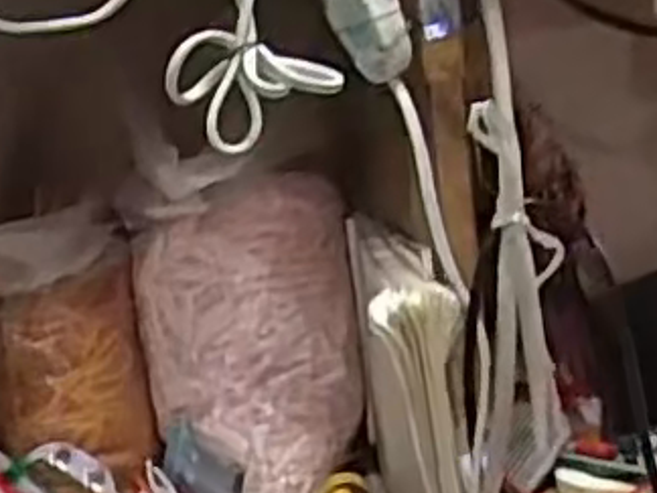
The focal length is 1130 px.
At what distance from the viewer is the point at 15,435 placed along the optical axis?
0.527 metres

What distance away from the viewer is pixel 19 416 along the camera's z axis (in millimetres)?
527

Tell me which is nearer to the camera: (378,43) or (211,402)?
(378,43)

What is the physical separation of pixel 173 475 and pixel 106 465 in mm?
33

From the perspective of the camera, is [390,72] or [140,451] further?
[140,451]

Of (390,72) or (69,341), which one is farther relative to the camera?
(69,341)

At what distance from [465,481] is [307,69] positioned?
0.176m

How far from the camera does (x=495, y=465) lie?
1.503 ft

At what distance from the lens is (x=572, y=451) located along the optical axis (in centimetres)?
54.8

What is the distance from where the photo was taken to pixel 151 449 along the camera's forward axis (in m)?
0.546

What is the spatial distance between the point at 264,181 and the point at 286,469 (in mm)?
137

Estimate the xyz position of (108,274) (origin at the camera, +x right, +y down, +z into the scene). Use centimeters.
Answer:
(-10.8, 1.4, 54.5)

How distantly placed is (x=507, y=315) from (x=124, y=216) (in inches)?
8.36

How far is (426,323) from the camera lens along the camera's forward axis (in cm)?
43.3

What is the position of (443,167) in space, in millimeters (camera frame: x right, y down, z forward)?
(45, -32, 465)

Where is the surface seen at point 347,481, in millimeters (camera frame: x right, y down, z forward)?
(9, 109, 519)

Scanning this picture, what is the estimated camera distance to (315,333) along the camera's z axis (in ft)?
1.798

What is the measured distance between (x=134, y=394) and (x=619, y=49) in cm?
37.0

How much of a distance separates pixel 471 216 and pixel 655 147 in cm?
28.8

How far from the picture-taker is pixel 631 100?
714 mm

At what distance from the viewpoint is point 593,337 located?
0.638 meters
